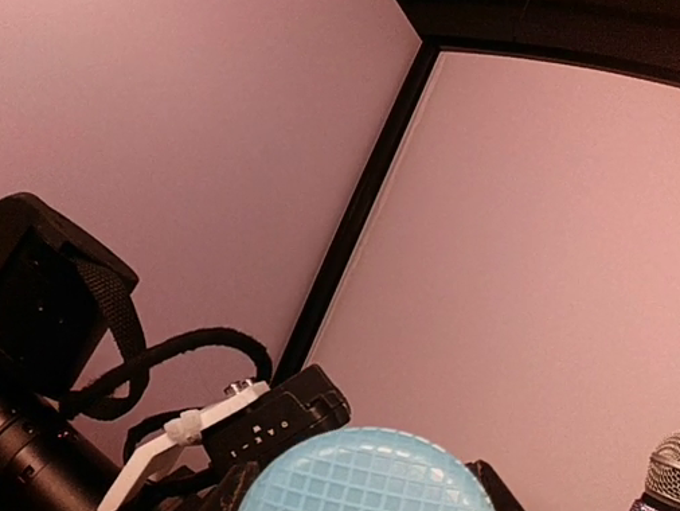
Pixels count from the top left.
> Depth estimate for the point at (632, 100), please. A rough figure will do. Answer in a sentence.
The camera is 61 cm from the point at (632, 100).
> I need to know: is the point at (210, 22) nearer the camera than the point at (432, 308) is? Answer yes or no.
Yes
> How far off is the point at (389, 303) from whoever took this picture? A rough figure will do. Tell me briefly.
74 cm, roughly.
